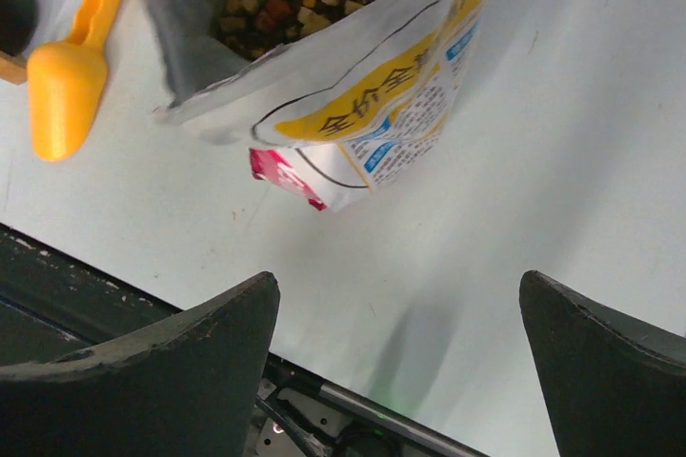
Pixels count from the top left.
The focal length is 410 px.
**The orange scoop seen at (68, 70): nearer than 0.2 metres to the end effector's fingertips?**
No.

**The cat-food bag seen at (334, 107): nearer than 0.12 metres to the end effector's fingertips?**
Yes.

